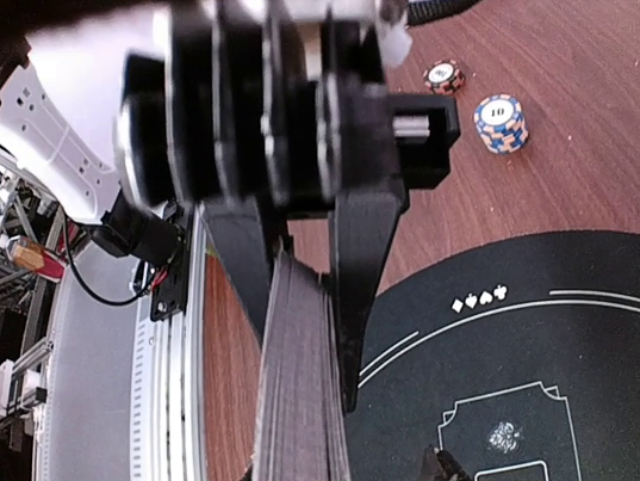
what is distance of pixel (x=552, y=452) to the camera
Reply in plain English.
That's 19.1 cm.
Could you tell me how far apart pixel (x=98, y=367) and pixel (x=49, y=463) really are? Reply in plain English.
approx 25.6 cm
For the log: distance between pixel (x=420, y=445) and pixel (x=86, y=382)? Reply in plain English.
They're about 55.6 cm apart.
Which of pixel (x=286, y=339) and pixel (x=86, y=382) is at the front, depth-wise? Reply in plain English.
Pretty sure it's pixel (x=286, y=339).
